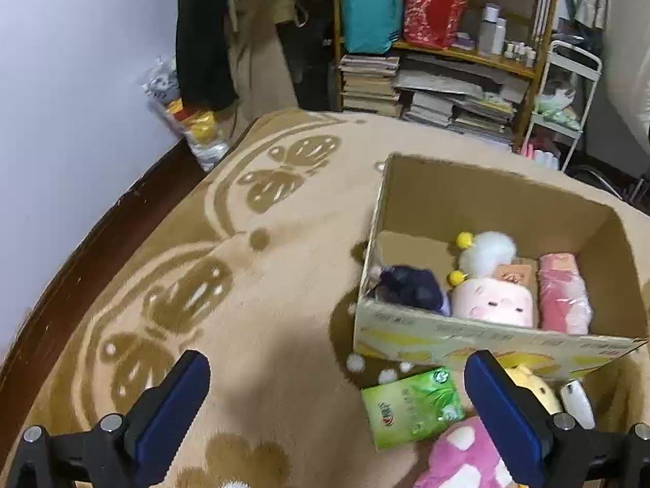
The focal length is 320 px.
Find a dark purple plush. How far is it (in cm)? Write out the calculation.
Position in the image: (413, 288)
Opposite edges: (377, 280), (445, 294)
Size in pixels = sqrt((445 - 377)^2 + (294 - 280)^2) = 69 px
Actual size ≈ 4.5 cm
Distance = focal length * actual size / size in pixels = 320 * 4.5 / 69 = 20.9 cm
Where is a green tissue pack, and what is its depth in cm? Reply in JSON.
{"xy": [413, 408], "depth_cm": 22.6}
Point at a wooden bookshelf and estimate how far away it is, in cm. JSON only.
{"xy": [466, 55], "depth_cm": 82.8}
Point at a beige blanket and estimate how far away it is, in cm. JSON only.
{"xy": [290, 298], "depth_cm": 31.3}
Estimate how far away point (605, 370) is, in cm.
24.9
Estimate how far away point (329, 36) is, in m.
0.953
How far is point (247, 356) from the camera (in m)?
0.279
